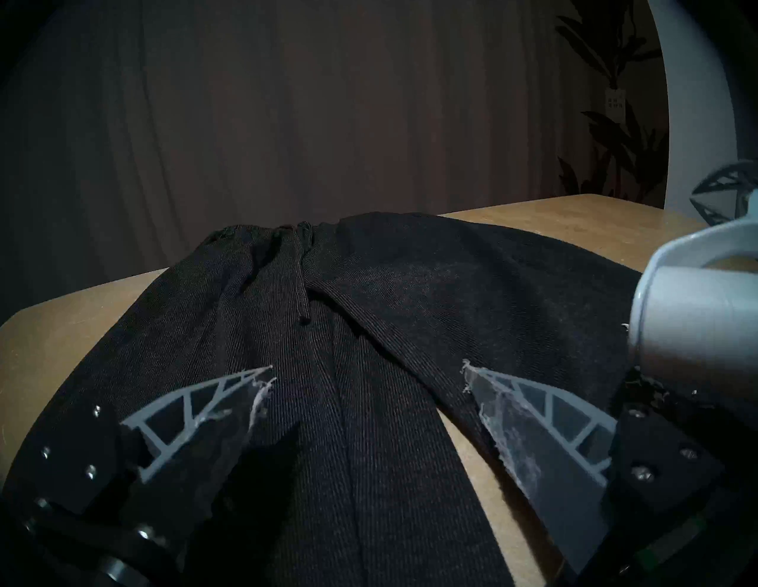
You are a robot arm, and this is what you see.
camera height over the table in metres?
It's 0.114 m up.
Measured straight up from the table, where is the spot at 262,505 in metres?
It's 0.000 m up.
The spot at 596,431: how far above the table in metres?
Its height is 0.049 m.
